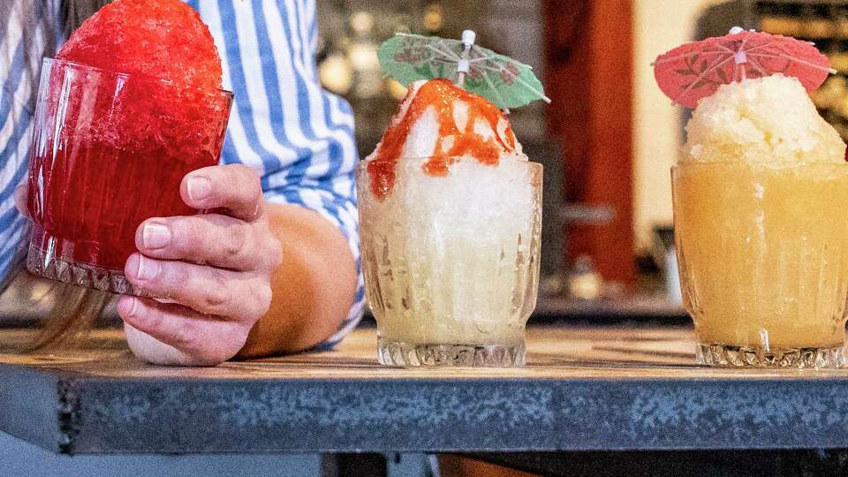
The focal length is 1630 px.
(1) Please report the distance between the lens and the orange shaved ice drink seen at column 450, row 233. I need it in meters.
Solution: 0.734 m.
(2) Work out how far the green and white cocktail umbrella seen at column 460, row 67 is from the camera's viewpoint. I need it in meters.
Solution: 0.778 m.
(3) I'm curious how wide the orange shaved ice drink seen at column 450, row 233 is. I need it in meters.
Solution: 0.079 m.
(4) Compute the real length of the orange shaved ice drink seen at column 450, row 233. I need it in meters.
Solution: 0.129 m.
